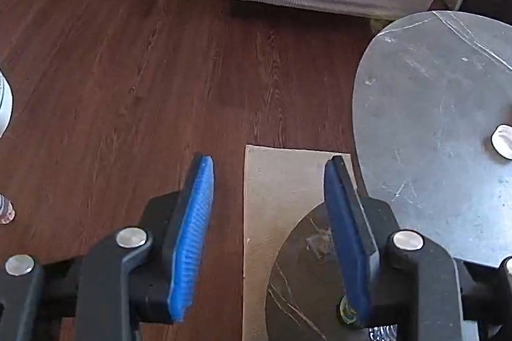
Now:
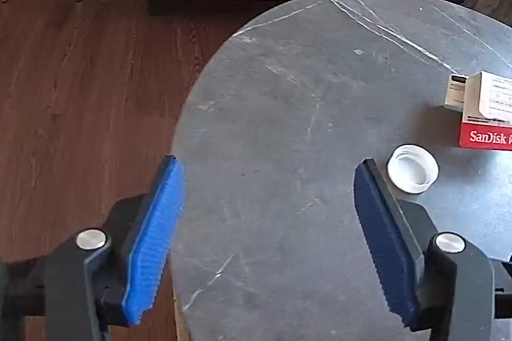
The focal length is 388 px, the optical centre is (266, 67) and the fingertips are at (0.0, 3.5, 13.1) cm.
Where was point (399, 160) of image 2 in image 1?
[498, 136]
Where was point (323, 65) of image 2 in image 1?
[444, 64]
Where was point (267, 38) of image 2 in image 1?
[401, 40]
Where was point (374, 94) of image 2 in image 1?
[478, 90]
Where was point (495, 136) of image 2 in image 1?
out of view
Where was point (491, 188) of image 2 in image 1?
out of view
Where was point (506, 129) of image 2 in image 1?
out of view
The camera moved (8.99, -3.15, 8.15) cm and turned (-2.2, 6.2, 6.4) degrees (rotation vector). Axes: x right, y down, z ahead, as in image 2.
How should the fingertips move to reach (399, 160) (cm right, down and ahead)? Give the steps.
Same point in image 1: (498, 136)
Lens distortion: significant, but it mostly cancels in the depth
Corrected for the turn = (498, 136) rotated by (2.2, -6.2, -6.4) degrees = (448, 95)
Disparity in y = 95 - 160 = -65 px
Pixels from centre = 95 - 67 = 28 px
Depth = (focal length * move down - pixels from centre * move ahead) / disparity = (388 * (-3.15) - 28 * 8.15) / (-65) = (-1222.2 - 228.2) / (-65) = -1450.4 / (-65) = 22.3 cm
Right of the camera: about 8.1 cm
Down from the camera: about 5.7 cm
From the fingertips = (right, down, depth) - fingertips = (8.1, 5.7, 22.3) - (0.0, 3.5, 13.1) = (8.1, 2.2, 9.2) cm
Would closing now pinch that exact spot? no
